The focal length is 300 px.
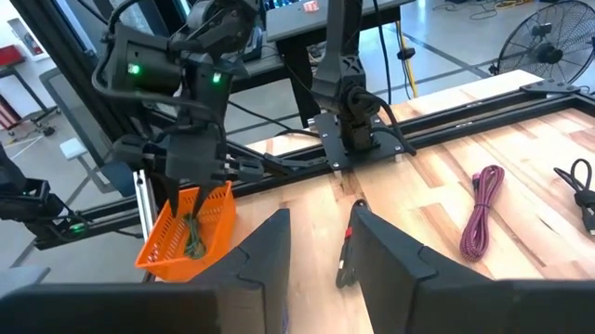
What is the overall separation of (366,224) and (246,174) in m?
0.308

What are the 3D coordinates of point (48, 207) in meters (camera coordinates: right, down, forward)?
(-0.446, 0.070, 0.540)

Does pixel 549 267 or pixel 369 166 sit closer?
pixel 549 267

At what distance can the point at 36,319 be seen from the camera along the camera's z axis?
1.37 inches

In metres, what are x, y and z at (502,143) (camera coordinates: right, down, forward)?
(0.337, -0.041, 0.485)

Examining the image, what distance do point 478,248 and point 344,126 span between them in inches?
10.37

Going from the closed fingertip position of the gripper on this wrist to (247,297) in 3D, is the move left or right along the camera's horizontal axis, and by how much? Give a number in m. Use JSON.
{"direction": "left", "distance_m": 0.017}

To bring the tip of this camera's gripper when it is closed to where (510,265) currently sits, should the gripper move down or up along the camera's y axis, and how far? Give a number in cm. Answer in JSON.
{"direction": "down", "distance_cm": 8.8}

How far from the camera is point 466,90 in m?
0.643

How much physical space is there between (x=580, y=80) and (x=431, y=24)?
8.018 feet

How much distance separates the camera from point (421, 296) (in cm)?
6.0

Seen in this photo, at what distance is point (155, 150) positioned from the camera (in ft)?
1.231

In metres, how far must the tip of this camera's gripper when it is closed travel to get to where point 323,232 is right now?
0.335

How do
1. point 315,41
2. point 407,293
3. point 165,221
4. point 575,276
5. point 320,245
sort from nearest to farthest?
point 407,293, point 575,276, point 320,245, point 165,221, point 315,41

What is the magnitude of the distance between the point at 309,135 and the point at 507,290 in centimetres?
63.2

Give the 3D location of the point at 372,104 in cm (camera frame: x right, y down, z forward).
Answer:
(12.0, -10.0, 46.9)

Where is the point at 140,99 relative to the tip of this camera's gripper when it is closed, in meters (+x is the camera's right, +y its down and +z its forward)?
(-0.169, -0.089, 0.199)

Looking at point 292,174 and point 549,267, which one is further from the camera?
point 292,174

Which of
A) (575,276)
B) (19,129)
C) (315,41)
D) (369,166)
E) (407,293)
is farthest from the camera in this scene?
(19,129)

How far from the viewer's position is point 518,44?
1800mm

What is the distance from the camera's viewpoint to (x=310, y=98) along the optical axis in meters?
1.022

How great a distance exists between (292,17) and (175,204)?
2.778 feet

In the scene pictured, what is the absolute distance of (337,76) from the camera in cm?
44.2

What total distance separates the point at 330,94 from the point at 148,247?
1.137 ft

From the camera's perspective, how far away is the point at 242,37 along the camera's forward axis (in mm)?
334

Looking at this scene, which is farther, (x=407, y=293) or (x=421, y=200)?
(x=421, y=200)

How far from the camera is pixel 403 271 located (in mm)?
67
